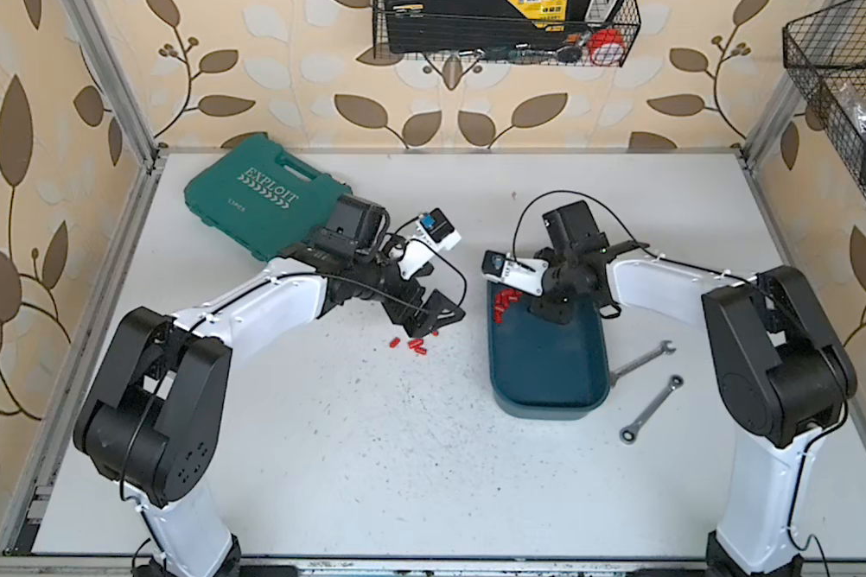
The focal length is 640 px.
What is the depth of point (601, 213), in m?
0.83
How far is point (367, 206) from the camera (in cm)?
74.0
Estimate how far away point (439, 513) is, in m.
0.82
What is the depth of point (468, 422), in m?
0.90
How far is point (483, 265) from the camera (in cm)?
91.3
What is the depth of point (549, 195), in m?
0.87
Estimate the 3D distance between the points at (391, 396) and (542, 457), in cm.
22.6
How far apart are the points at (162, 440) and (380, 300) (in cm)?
36.4
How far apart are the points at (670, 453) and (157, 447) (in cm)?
68.9
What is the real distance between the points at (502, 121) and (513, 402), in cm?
56.9
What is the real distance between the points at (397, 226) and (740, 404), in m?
0.41
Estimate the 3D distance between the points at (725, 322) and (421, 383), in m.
0.50
